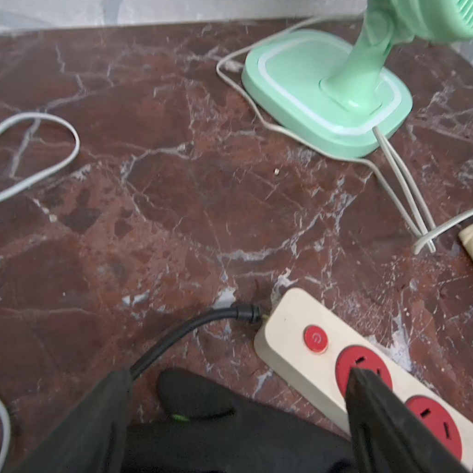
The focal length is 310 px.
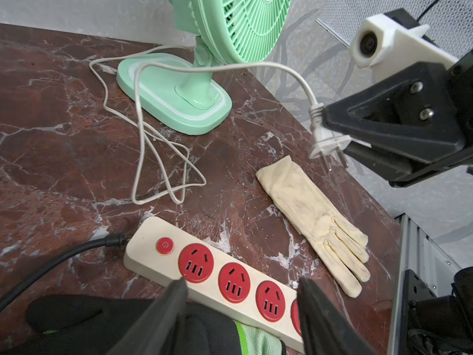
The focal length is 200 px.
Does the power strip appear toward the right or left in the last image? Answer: left
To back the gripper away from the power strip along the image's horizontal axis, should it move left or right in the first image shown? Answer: left
